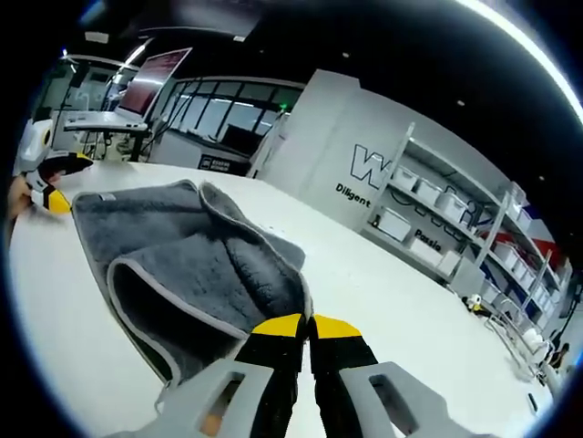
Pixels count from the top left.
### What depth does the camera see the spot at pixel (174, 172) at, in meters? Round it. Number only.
0.53

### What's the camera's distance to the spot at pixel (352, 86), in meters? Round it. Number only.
2.22

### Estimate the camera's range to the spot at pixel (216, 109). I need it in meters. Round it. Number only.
3.79

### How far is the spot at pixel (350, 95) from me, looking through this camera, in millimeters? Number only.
2262

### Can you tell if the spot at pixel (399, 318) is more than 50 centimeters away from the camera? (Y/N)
N.

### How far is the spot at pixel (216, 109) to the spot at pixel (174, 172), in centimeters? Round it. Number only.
463

